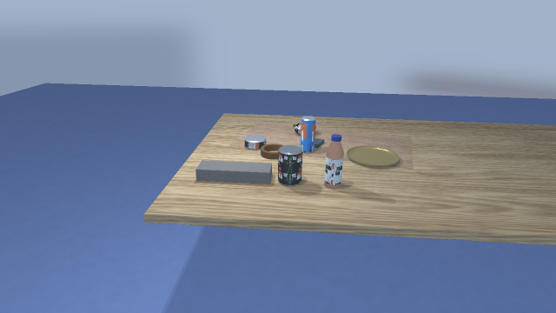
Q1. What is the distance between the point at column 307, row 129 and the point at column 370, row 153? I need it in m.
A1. 0.26

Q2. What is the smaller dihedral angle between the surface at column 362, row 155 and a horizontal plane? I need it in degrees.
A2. 0

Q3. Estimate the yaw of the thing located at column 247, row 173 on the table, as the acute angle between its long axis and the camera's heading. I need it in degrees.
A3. 86

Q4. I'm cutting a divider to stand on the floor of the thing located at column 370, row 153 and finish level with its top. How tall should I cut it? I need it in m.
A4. 0.01

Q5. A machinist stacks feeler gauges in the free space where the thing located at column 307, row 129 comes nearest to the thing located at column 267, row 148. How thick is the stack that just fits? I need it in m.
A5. 0.05

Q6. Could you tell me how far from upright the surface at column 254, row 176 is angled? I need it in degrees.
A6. 1

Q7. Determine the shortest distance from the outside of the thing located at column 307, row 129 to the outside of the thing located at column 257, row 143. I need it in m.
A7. 0.14

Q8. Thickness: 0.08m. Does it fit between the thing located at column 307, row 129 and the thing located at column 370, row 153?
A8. Yes

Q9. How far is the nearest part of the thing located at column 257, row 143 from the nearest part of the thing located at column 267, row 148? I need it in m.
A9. 0.02

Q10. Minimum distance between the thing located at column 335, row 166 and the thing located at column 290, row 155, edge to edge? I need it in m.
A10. 0.07

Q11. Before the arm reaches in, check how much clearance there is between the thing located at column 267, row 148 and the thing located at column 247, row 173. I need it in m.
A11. 0.12

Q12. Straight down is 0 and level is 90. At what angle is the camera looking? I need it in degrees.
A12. 67

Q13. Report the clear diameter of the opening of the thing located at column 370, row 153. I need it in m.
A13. 0.18

